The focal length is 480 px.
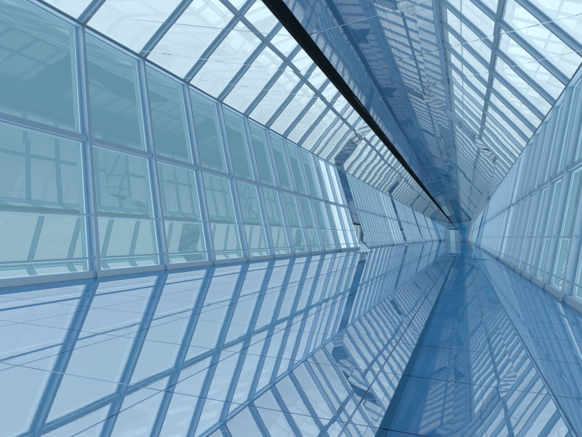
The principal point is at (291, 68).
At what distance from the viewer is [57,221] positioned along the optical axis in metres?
43.8

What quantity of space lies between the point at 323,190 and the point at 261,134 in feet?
24.0

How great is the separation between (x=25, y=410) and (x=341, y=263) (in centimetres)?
1251

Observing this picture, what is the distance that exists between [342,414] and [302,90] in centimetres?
831

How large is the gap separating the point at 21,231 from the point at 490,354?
50580mm

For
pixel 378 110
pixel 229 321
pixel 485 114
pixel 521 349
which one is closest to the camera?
pixel 521 349

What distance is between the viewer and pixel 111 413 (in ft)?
7.33

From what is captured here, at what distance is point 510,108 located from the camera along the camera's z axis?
43.1 ft

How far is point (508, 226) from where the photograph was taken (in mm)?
20016

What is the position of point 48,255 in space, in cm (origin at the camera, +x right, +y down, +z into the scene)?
(-2166, 1673, 4300)

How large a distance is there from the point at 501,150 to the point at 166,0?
1696cm

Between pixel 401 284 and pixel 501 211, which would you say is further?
pixel 501 211

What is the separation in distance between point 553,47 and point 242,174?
29.1 meters

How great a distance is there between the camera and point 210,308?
520 centimetres

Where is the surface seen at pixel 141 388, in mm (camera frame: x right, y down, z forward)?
(-809, 1727, 2600)

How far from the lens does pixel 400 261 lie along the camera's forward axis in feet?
52.6

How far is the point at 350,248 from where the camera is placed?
22.2 m

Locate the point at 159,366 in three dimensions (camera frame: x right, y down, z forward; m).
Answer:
(-0.82, 1.87, 3.02)

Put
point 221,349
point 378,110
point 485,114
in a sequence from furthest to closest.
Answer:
point 485,114
point 378,110
point 221,349

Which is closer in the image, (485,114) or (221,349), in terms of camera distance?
(221,349)

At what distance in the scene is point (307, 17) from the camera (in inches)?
258

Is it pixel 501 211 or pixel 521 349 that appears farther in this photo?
pixel 501 211

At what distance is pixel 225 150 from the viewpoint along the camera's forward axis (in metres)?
14.2
